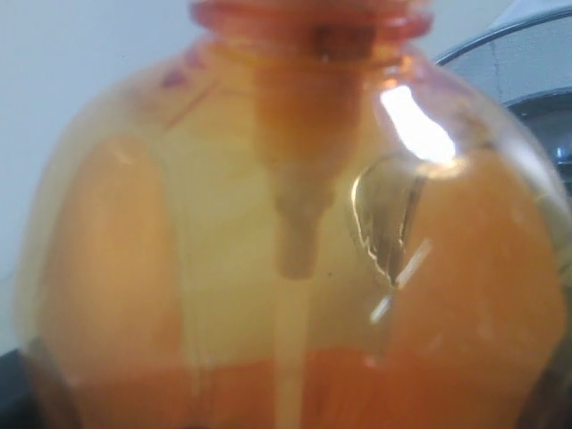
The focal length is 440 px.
what depth is point [95, 31] at
(in cm) Leave out the unit.

43.9

Point [74, 71] — depth, in cm? Leave out the unit.

44.5

Can you tell how far point [15, 123] is from the camera, in cm? Leave out the unit.

43.5

Find the distance between point [15, 214] and the camera. (in cm) Leave out the unit.

46.5

Could you estimate how far point [495, 15] is from the camera, in cm? Leave out the unit.

42.3

What depth would a depth sensor at the camera report for point [84, 59], in cm? Leave out the unit.

44.4

what depth is point [112, 55] at
(in cm) Leave out the unit.

45.6

